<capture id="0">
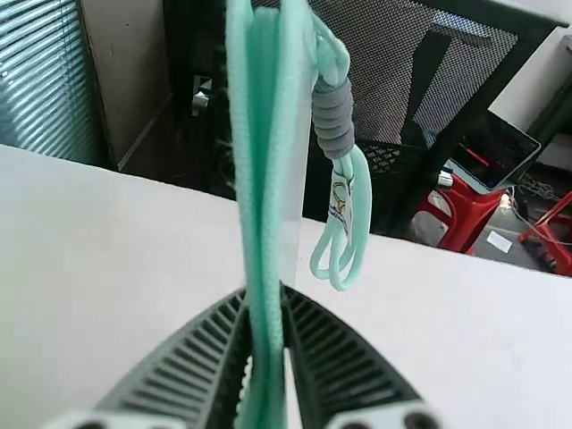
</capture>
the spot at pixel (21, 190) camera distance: 382 mm
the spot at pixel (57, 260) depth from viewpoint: 338 mm
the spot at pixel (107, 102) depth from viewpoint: 909 mm
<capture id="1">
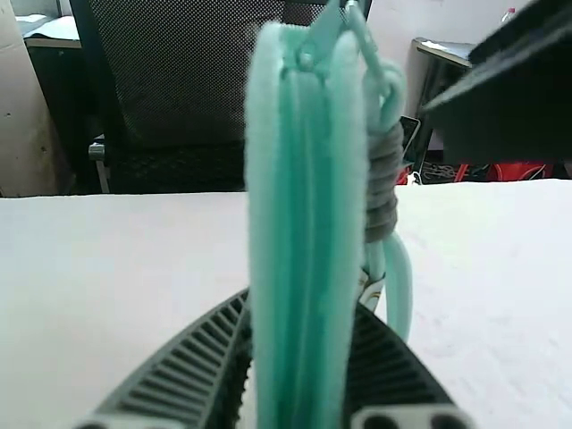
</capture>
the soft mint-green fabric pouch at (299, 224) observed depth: 91 mm
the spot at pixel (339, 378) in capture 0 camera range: 94 mm
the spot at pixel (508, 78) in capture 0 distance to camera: 548 mm
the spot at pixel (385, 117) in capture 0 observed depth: 638 mm
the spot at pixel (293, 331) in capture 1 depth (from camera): 94 mm
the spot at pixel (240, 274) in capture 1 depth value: 344 mm
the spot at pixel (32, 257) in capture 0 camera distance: 334 mm
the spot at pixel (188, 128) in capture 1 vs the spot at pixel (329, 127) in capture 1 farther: the spot at pixel (188, 128) in capture 1
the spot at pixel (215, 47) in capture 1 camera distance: 625 mm
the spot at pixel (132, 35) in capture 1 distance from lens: 597 mm
